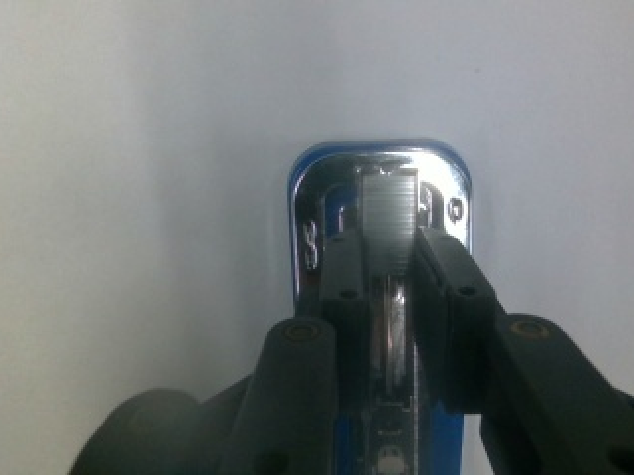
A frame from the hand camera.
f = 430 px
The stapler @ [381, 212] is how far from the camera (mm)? 93 mm
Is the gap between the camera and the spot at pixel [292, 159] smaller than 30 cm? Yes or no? yes
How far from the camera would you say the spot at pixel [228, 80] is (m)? 0.14 m
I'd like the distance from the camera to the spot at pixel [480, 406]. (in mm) 74 mm
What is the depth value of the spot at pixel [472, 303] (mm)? 70 mm
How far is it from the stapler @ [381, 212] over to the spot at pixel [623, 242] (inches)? 4 in
